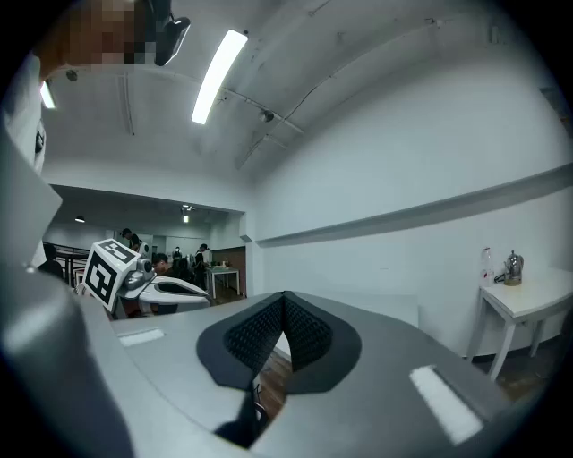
(1) Which of the spot at pixel (x=194, y=126) and the spot at pixel (x=358, y=131) is at the greater distance from the camera?
Solution: The spot at pixel (x=194, y=126), by depth.
(2) Need the farther of the spot at pixel (x=355, y=223) and the spot at pixel (x=230, y=280) from the camera.
Solution: The spot at pixel (x=230, y=280), by depth.
(3) What's the z-distance of the spot at pixel (x=375, y=288) from the camera?
Solution: It's about 1.12 m away.
(4) What distance separates the spot at pixel (x=410, y=212) from the camera?
Solution: It's roughly 0.96 m from the lens.
(5) depth from camera for the spot at pixel (x=258, y=154)
Solution: Somewhere near 2.53 m.
